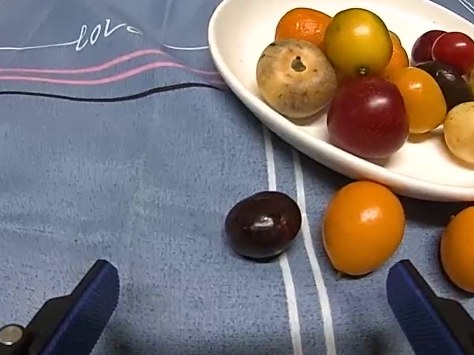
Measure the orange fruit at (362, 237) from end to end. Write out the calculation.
Actual span ≈ 3.9 cm
Edge pixels: (359, 276), (367, 180)
Span in the image = sqrt((367 - 359)^2 + (276 - 180)^2) = 96 px
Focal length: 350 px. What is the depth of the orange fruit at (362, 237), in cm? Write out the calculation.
Distance from the camera = focal length * actual span / span in the image = 350 * 3.9 / 96 = 14.2 cm
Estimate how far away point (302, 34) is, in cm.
20.2
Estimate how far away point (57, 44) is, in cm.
24.8
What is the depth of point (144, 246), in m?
0.145
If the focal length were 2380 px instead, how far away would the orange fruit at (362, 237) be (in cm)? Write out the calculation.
Distance from the camera = focal length * actual span / span in the image = 2380 * 3.9 / 96 = 96.7 cm
